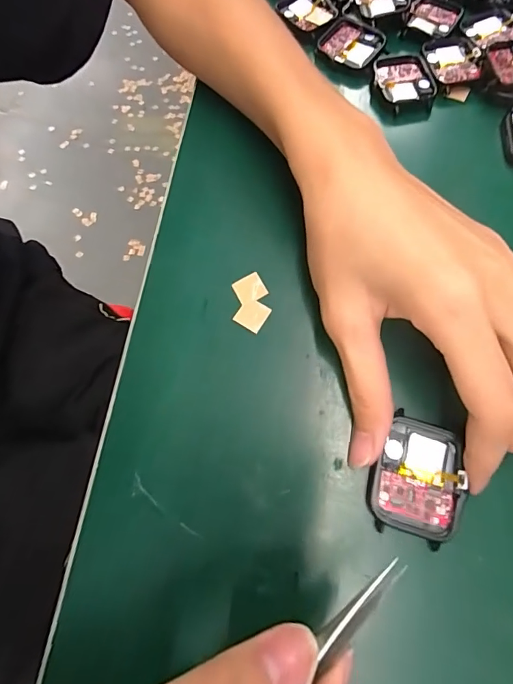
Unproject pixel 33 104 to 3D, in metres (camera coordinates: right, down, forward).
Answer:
(-0.661, -0.722, 1.213)

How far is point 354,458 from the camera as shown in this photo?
0.198 m

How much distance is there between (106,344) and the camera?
40.8 cm

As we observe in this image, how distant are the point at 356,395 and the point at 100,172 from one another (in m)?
1.179

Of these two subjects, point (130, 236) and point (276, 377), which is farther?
point (130, 236)

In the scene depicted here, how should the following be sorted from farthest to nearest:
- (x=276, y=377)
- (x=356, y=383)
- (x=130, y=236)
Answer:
(x=130, y=236) > (x=276, y=377) > (x=356, y=383)

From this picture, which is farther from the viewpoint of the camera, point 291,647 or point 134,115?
point 134,115

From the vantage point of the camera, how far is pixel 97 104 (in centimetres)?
122.0

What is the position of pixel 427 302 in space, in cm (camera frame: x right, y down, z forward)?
(6.3, -1.6, 15.0)

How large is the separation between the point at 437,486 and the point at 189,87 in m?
1.345

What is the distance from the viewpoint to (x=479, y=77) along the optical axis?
23.7 centimetres

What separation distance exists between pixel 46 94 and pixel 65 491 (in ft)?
4.325

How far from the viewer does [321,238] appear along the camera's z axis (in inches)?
7.26

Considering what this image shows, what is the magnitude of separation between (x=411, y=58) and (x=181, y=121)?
3.530 ft

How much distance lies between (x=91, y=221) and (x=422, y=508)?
1.107 meters

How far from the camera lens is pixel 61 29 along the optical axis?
235mm

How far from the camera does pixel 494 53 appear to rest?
9.10 inches

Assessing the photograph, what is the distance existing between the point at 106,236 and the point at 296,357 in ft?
3.291

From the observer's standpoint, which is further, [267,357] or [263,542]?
[267,357]

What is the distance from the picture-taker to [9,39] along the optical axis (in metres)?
0.222

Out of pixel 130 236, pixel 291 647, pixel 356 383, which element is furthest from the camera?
pixel 130 236

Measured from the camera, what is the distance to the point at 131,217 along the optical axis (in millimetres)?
1100

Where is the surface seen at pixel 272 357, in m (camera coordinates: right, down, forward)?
(0.011, 0.004, 0.224)
